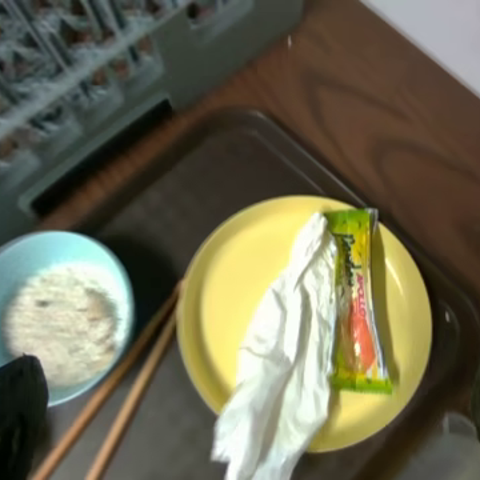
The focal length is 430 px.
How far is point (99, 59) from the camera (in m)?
0.293
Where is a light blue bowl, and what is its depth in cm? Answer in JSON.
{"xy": [36, 252], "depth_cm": 32.4}
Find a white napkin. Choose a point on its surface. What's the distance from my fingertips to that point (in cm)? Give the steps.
Where the fingertips would meet: at (252, 397), depth ≈ 9.5 cm
White napkin: at (274, 415), depth ≈ 29.1 cm
Ahead = object depth - fingertip depth = 29.1 - 9.5 = 19.6 cm
Right of the fingertips ≈ 1.4 cm
Down from the fingertips ≈ 8.4 cm
Distance = √(ahead² + right² + down²) = √(19.6² + 1.4² + 8.4²) = 21.4 cm
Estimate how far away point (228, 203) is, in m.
0.368
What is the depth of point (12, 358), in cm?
31.7
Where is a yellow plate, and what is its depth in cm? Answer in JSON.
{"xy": [240, 259], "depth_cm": 34.6}
